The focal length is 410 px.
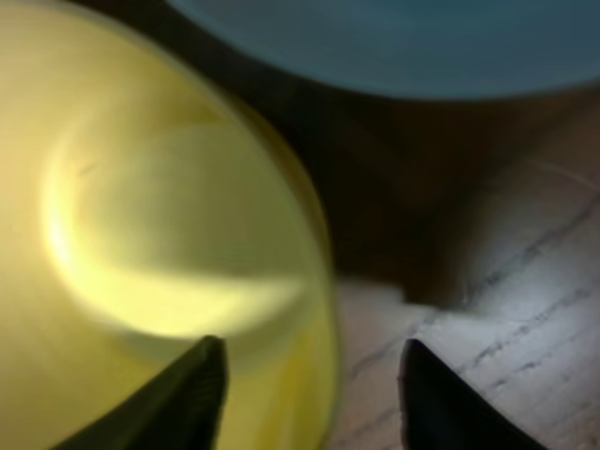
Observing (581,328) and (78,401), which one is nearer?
(581,328)

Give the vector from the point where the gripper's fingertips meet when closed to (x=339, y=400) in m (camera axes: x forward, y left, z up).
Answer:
(0.033, -0.011, -0.021)

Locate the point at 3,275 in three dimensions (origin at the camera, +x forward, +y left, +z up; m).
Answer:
(0.122, 0.089, -0.015)

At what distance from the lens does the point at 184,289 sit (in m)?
0.120

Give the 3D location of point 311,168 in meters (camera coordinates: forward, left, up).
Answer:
(0.107, -0.003, 0.015)

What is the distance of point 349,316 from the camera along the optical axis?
0.387ft

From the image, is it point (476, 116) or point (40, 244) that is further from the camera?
point (40, 244)

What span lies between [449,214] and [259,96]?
57mm

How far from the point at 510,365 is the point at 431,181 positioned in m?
0.055

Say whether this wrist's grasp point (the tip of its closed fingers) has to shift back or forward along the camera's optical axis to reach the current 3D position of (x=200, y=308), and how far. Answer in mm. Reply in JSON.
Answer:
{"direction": "forward", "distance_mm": 26}

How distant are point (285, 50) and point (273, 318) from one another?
7.1 centimetres

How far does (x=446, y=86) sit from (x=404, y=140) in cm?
1.5

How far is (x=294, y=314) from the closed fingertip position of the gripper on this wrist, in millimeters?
21

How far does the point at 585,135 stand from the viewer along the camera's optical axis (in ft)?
0.285

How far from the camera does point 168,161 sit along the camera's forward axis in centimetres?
10.9

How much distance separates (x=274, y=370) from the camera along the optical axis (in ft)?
0.387

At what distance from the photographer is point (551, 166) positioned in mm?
91

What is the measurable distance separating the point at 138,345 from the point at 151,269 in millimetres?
29

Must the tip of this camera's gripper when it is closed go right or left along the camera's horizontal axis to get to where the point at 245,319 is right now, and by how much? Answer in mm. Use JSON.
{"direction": "left", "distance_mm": 18}

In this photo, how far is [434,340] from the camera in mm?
112

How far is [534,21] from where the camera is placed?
8.3cm

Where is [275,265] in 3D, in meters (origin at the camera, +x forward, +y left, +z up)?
(0.110, 0.007, -0.011)

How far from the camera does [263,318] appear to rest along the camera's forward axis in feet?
0.382

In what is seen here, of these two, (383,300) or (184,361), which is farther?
(383,300)

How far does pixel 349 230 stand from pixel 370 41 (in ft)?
0.154
